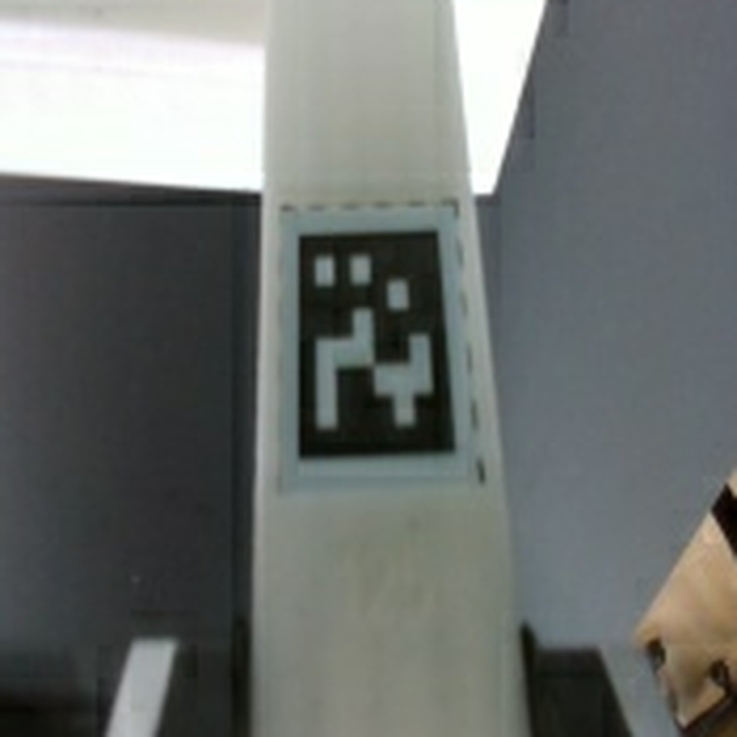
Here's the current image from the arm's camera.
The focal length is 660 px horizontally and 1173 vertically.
I want to know how far the surface at column 204, row 229 is from the surface at column 553, row 558.
1) 73mm
2) 129mm
3) 226mm
3

Guess how far the surface at column 145, row 153 is from the lens.
1) 95mm
2) 161mm
3) 462mm
4) 273mm
2

Estimate how far from the lens the surface at column 56, row 549 is.
1) 317mm
2) 621mm
3) 162mm
1

What is the distance between the surface at column 536, row 103 and the surface at column 145, row 153, measured point to point?
1) 119mm
2) 207mm
3) 628mm
4) 360mm
1

Find the distance between the surface at column 553, row 558 and the camera.
1) 1306mm
2) 690mm
3) 193mm
4) 364mm
4

Is it more than 300mm from the camera to the surface at column 204, row 229?
1) Yes
2) No
2

Please report the distance between the lens and the surface at column 162, row 482.
1) 496mm
2) 296mm
2

What's the 3D distance the surface at column 162, row 482 to the surface at column 56, row 549?
1) 33mm
2) 64mm
3) 249mm
4) 126mm
2

